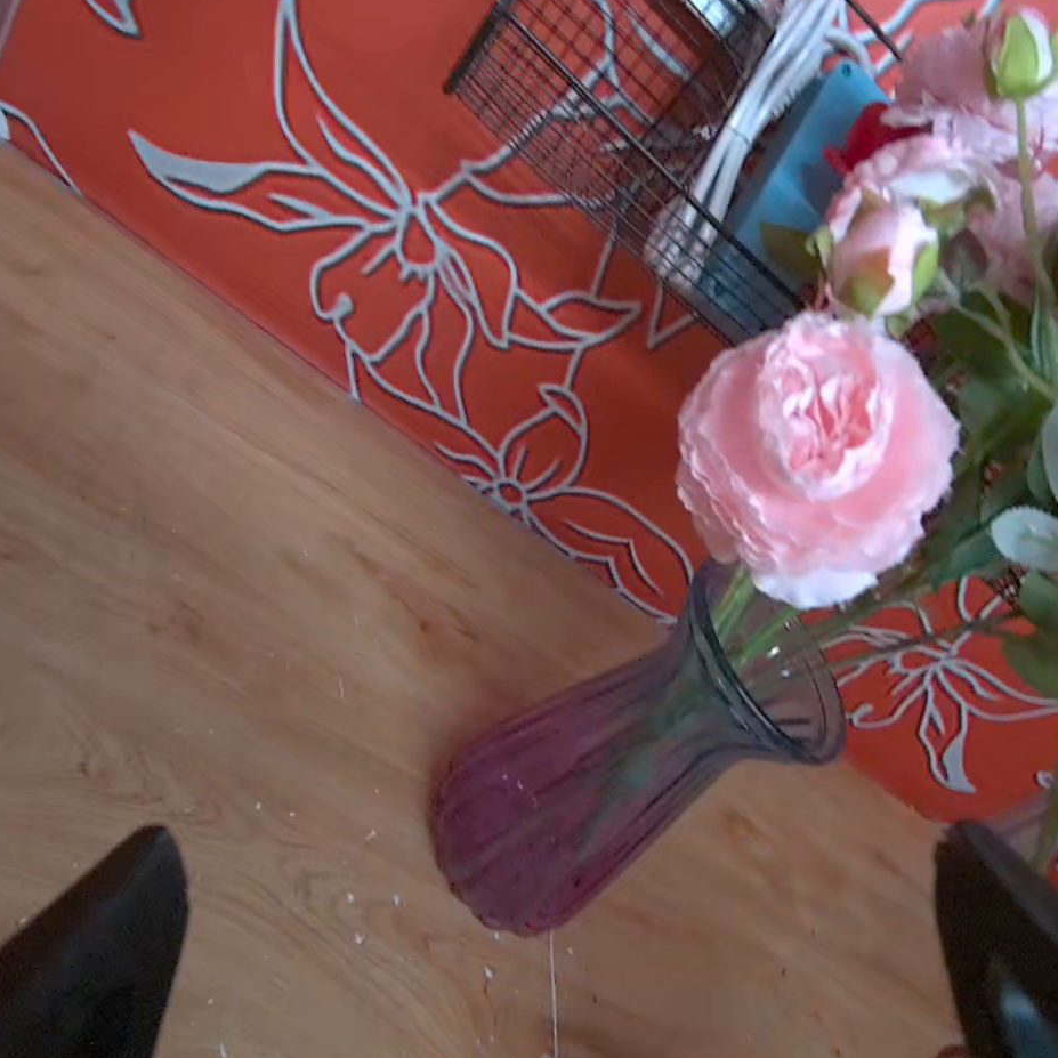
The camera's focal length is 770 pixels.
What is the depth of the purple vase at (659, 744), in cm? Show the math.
Real span ≈ 22.8 cm
Edge pixels: (459, 895), (805, 635)
Apparent span = √((805 − 459)² + (895 − 635)²) = 433 px
Depth = focal length × real span / apparent span = 770 × 22.8 / 433 = 40.5 cm
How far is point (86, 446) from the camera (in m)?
0.444
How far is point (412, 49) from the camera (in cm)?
52.3
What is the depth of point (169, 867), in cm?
9.2
